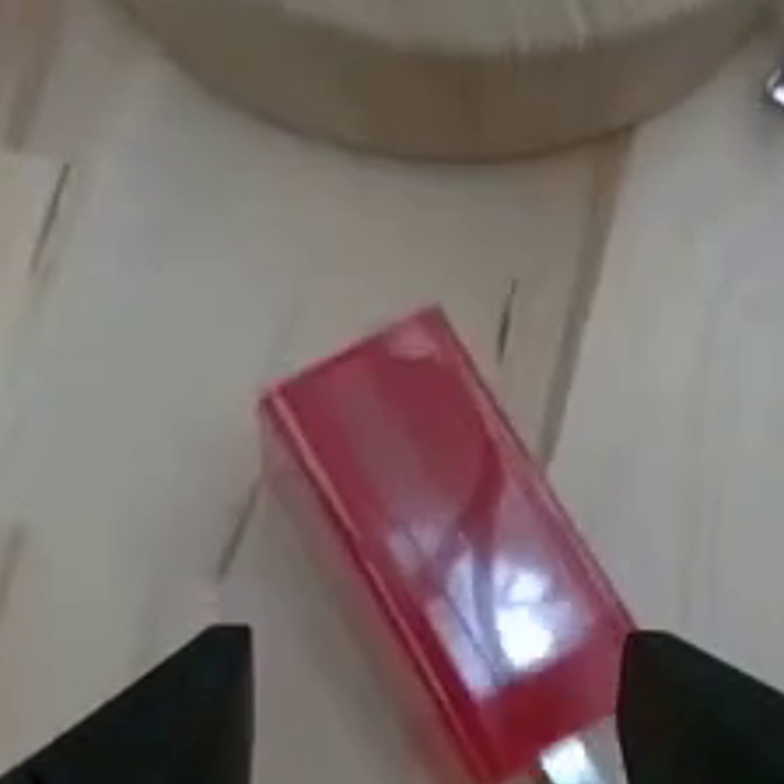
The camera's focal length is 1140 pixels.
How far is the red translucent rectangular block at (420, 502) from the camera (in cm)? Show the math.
True span ≈ 5.4 cm
Endpoints: (333, 359), (562, 736)
Span in pixels = √((562 - 333)² + (736 - 359)²) = 441 px
Distance from the camera = focal length · true span / span in pixels = 1140 · 5.4 / 441 = 14.0 cm
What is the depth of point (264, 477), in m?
0.189
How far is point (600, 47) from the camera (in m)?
0.179
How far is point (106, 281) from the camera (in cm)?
19.5
